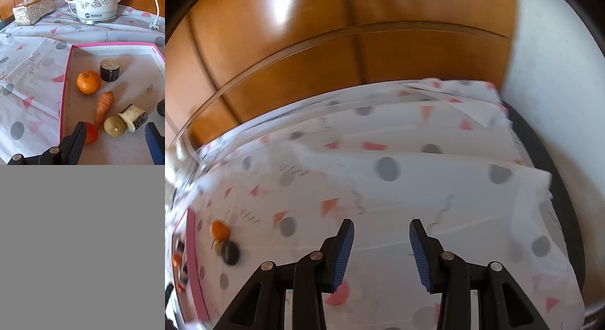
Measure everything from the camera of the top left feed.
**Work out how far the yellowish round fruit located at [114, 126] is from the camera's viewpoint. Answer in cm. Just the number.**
15.5

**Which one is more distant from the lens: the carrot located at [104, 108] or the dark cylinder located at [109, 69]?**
dark cylinder

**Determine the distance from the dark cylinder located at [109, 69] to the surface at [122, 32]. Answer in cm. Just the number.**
17.2

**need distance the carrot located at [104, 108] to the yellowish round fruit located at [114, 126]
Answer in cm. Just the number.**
3.5

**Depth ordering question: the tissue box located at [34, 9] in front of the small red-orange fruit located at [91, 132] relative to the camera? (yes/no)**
no

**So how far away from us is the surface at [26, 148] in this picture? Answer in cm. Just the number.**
17.4

